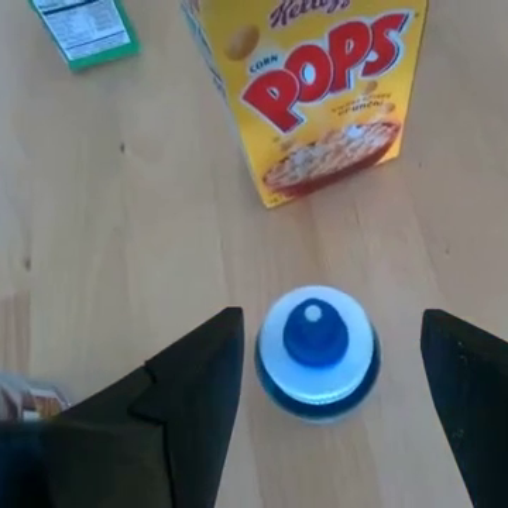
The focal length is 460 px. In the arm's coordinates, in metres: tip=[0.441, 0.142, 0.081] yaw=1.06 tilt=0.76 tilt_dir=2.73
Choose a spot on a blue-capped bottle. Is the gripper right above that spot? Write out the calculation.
Blue-capped bottle: at (318, 350)
Where the gripper would land: (338, 329)
Error right in the picture ≈ -0.005 m
Error up in the picture ≈ -0.006 m
Picture right, in the arm's axes = (cos(yaw), sin(yaw)) = (cos(1.06), sin(1.06)) = (0.489, 0.872)
Picture up, in the arm's axes = (-sin(yaw), cos(yaw)) = (-0.872, 0.489)
Move = error right × picture right + error up × picture up = -0.005 × (0.489, 0.872) + (-0.006) × (-0.872, 0.489) = (0.003, -0.007) m
Target = tip + move = (0.441, 0.142) + (0.003, -0.007) = (0.444, 0.135) m
Distance to move = √(0.003² + (-0.007)²) = 0.008 m
Lined up (within 0.02 m)? 0.008 < 0.02, so yes
